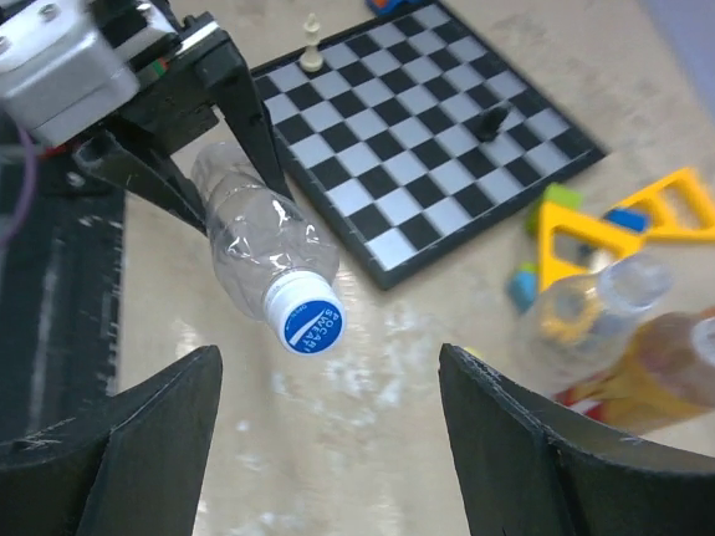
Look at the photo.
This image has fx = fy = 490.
(1) Looking from the gripper camera, is the bottle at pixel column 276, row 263 or the white cap at pixel column 304, row 310 the one farther from the fingertips?
Solution: The bottle.
(2) Tell me whether the bottle has to head closer to the camera or farther from the camera to reach the chessboard at pixel column 383, row 151.
Solution: Farther.
(3) To reach the chessboard at pixel column 383, row 151 in this image, which way should the white cap at pixel column 304, row 310 go vertically?
Solution: Up.
(4) Without moving the gripper, would the chessboard at pixel column 383, row 151 need to be moved left to get in line with it? Answer yes or no.
Solution: Yes.
